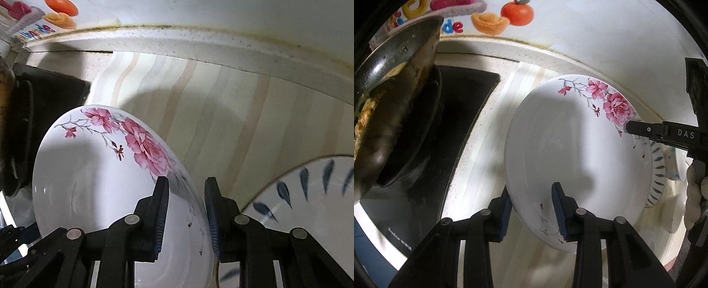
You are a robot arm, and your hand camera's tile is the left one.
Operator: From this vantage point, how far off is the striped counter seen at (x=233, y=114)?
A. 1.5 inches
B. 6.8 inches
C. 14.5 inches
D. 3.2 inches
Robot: B
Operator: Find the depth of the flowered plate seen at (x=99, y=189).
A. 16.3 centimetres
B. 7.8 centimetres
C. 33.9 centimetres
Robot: A
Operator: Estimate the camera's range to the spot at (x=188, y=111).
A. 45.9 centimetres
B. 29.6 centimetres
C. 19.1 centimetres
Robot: C
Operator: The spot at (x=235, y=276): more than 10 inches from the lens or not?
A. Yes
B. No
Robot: B
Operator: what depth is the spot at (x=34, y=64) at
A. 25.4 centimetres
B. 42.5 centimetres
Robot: B
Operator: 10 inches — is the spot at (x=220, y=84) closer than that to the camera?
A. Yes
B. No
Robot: A
